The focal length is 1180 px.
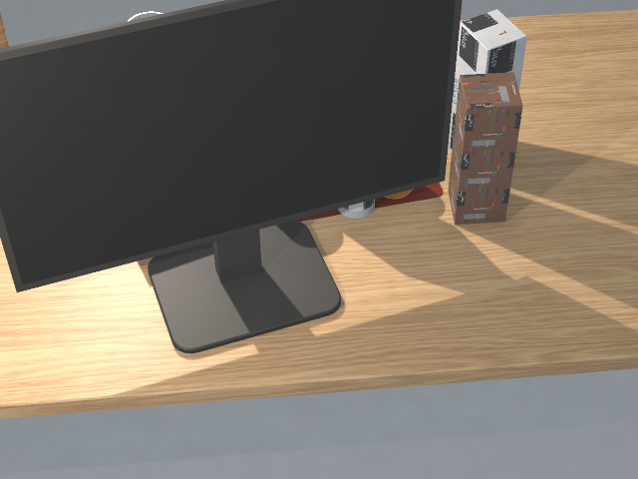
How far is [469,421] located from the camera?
7.718 ft

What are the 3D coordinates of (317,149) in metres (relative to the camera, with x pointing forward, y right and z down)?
(1.384, -0.002, -0.106)

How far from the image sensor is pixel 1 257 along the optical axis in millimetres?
1554

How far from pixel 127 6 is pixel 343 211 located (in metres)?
1.912

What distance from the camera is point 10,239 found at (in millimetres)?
1316

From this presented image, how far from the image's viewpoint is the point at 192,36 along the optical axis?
47.59 inches

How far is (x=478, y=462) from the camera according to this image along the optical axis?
2288mm

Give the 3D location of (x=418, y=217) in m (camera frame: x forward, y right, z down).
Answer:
(1.599, 0.134, -0.030)

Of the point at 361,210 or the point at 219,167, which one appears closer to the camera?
the point at 219,167

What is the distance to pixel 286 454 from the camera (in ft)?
7.558

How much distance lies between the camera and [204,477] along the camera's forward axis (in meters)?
2.270

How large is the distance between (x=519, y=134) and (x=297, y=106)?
49.8cm

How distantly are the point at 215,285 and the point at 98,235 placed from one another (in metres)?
0.201

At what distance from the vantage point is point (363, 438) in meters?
2.327

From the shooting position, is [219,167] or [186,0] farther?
[186,0]

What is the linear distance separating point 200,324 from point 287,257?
153 mm

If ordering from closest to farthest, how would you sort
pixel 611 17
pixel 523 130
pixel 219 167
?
pixel 219 167, pixel 523 130, pixel 611 17
